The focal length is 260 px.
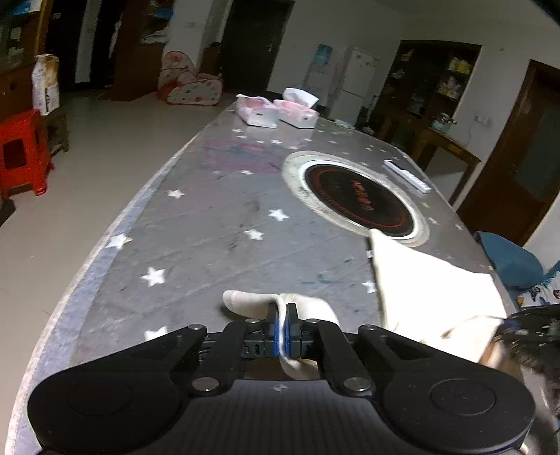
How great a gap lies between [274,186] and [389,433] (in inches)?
15.32

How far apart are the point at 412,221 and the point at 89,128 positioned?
2748 mm

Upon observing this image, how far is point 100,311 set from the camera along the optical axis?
0.576 feet

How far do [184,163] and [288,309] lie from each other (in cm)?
34.3

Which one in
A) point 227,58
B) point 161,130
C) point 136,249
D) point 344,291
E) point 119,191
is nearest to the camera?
point 136,249

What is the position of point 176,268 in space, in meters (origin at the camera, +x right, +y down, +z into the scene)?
(-0.101, 0.022, 0.236)

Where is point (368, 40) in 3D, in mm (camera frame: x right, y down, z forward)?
(1519, -3607, 3322)

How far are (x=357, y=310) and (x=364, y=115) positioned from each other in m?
4.73

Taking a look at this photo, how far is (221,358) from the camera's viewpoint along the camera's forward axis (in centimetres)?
7.2

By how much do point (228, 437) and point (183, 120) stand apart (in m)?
2.87

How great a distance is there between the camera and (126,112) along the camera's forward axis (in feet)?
7.55

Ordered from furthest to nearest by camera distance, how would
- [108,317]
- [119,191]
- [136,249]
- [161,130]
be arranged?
[161,130] > [119,191] > [136,249] > [108,317]

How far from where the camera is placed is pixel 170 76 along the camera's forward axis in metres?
2.95

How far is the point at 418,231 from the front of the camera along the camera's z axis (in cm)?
45.0

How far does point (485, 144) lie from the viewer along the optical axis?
5.879ft

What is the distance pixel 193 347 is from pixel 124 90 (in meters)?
3.87

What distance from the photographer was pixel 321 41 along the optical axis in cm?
344.1

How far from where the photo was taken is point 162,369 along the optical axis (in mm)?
61

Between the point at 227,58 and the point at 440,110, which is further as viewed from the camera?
the point at 227,58

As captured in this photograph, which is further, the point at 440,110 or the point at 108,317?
the point at 440,110

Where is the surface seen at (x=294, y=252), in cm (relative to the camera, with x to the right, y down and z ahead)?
(1.4, 0.8, 30.0)

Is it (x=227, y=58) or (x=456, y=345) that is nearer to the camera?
(x=456, y=345)

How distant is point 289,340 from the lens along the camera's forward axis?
0.11 m
